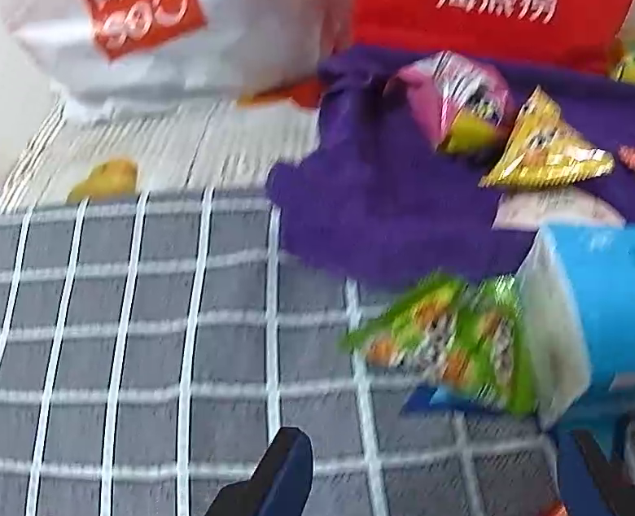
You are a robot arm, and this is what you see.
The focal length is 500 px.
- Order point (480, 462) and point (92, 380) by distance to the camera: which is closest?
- Point (480, 462).
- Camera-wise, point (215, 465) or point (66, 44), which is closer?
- Point (215, 465).
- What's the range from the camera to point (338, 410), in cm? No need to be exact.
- Approximately 22 cm.
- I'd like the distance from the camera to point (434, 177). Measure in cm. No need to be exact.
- Approximately 32 cm.
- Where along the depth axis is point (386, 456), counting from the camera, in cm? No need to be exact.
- Approximately 21 cm.
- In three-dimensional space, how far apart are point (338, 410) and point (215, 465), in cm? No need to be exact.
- Approximately 6 cm.
